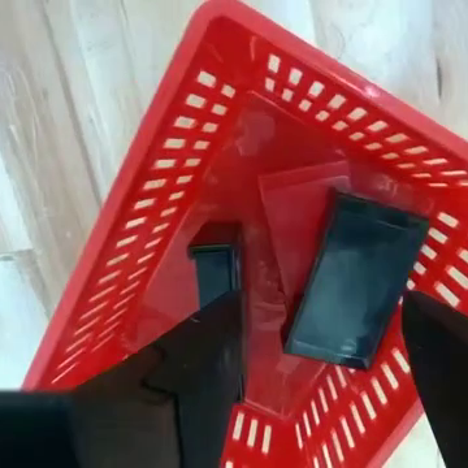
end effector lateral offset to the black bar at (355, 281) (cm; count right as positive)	1.4
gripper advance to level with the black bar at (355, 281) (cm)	3.6
